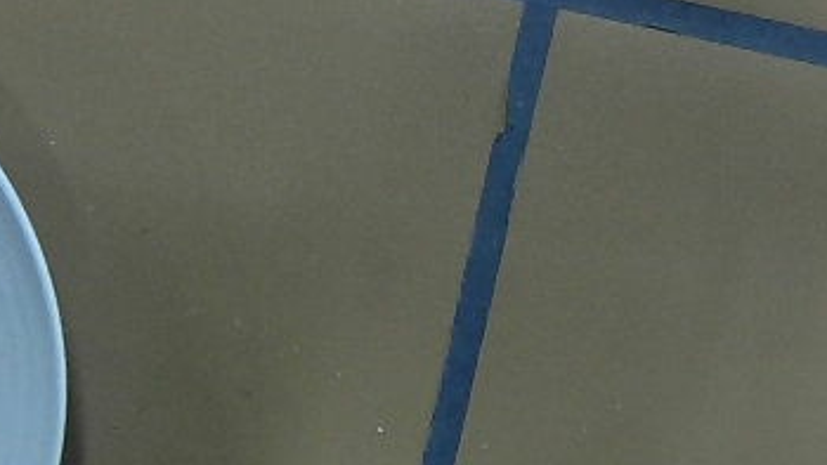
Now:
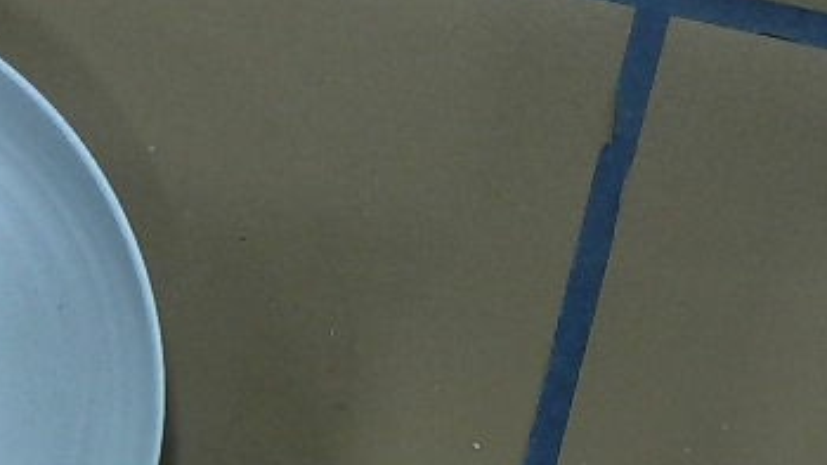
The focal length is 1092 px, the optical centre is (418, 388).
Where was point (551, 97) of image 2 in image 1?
[445, 89]
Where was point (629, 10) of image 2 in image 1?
[517, 4]
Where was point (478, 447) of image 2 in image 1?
[381, 431]
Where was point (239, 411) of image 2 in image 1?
[145, 401]
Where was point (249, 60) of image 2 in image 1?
[148, 54]
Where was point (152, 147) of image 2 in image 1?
[53, 141]
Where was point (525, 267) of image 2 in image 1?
[423, 255]
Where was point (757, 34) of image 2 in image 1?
[641, 26]
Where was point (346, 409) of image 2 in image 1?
[251, 396]
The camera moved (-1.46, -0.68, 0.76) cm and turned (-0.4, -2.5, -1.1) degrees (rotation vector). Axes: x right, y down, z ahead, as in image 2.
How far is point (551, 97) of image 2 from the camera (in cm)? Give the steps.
In image 1: (445, 89)
Lens distortion: small
With the camera's turn undone = (445, 89) rotated by (0.4, 2.5, 1.1) degrees = (499, 81)
Shift in x = 499 - 551 = -52 px
Pixels from centre = 499 - 418 = 81 px
Depth = (focal length · move right - pixels from centre · move ahead) / shift = (1092 · (-1.46) - 81 · 0.76) / (-52) = (-1594.32 - 61.56) / (-52) = -1655.88 / (-52) = 31.8 cm
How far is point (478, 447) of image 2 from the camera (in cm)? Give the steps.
In image 1: (381, 431)
Lens distortion: small
With the camera's turn undone = (381, 431) rotated by (0.4, 2.5, 1.1) degrees = (428, 423)
Shift in x = 428 - 478 = -50 px
Pixels from centre = 428 - 418 = 10 px
Depth = (focal length · move right - pixels from centre · move ahead) / shift = (1092 · (-1.46) - 10 · 0.76) / (-50) = (-1594.32 - 7.6) / (-50) = -1601.92 / (-50) = 32.0 cm
